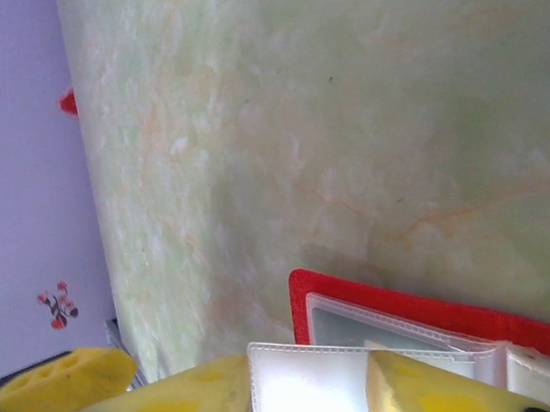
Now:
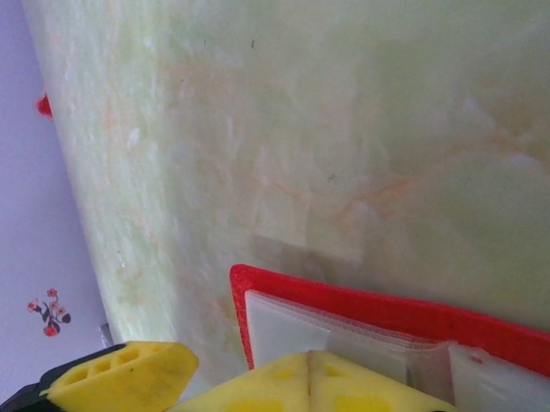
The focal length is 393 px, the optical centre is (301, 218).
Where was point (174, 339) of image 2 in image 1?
[201, 336]
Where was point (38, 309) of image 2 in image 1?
[47, 301]
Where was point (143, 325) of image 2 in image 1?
[163, 322]
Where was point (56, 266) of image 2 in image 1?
[68, 261]
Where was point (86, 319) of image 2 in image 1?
[95, 313]
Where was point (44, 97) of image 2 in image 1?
[69, 96]
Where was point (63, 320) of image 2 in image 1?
[71, 313]
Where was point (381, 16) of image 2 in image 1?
[463, 76]
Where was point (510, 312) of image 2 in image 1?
out of view
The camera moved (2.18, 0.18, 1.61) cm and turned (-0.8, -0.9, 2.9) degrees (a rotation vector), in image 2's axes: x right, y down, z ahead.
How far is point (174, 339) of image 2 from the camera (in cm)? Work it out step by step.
Match in image 1: (201, 336)
Lens distortion: small
Without the rotation = (201, 336) rotated by (0.8, 0.9, -2.9) degrees = (214, 334)
Disparity in x = 214 - 174 = 40 px
Pixels from centre = 214 - 301 = -87 px
Depth = (focal length * move right - pixels from centre * move ahead) / disparity = (393 * 2.18 - (-87) * 1.61) / 40 = (856.74 - (-140.07)) / 40 = 996.81 / 40 = 24.9 cm
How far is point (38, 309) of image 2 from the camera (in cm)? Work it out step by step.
Match in image 1: (47, 301)
Lens distortion: small
Without the rotation = (47, 301) rotated by (0.8, 0.9, -2.9) degrees = (61, 307)
Disparity in x = 61 - 38 = 23 px
Pixels from centre = 61 - 301 = -240 px
Depth = (focal length * move right - pixels from centre * move ahead) / disparity = (393 * 2.18 - (-240) * 1.61) / 23 = (856.74 - (-386.4)) / 23 = 1243.14 / 23 = 54.0 cm
